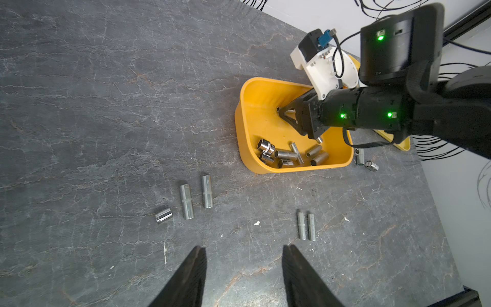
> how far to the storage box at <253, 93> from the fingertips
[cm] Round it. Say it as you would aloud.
twenty-nine centimetres
